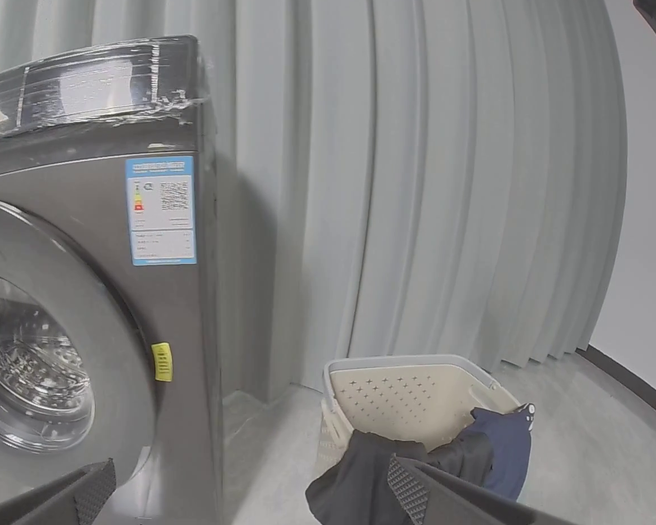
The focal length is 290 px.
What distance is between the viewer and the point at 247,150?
76.8cm

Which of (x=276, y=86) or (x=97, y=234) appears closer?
(x=97, y=234)

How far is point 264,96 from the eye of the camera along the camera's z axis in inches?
28.51

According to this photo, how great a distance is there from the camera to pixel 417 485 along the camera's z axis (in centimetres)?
8.0

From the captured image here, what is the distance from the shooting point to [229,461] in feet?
2.076

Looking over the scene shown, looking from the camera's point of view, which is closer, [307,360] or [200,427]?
[200,427]

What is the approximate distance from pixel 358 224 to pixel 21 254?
76.6 cm

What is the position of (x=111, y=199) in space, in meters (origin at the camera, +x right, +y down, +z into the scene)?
(-0.204, -0.070, 0.237)

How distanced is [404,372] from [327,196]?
517 millimetres

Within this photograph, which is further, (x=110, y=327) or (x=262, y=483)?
(x=262, y=483)

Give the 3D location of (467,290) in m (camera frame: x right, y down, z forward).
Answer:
(0.533, 0.090, 1.116)

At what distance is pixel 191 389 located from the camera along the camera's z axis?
31.0 centimetres

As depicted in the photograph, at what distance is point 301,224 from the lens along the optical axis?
87.3 centimetres

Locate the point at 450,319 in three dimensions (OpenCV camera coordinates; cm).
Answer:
(48.6, 20.8, 115.1)

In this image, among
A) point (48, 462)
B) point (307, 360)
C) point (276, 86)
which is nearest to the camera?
point (48, 462)

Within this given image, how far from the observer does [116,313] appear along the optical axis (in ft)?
0.740

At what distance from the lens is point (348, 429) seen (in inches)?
15.92

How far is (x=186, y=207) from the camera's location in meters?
0.265

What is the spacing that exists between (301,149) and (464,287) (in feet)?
2.532

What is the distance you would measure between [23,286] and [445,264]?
3.548 ft

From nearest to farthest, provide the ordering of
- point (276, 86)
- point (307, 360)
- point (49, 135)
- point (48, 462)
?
point (49, 135) < point (48, 462) < point (276, 86) < point (307, 360)

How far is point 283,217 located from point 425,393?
571 millimetres

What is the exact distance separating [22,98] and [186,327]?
310mm
